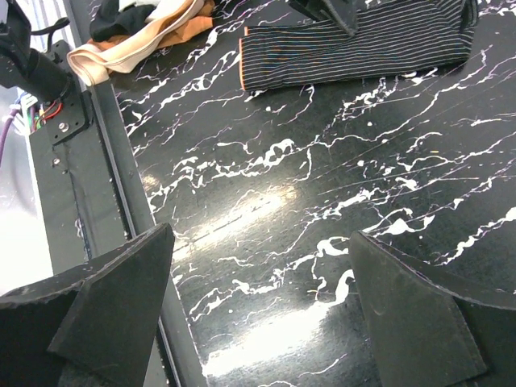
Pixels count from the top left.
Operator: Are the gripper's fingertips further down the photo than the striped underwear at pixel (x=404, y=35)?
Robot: yes
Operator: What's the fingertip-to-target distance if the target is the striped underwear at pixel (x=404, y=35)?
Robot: around 345mm
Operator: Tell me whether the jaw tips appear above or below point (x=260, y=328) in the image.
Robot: above
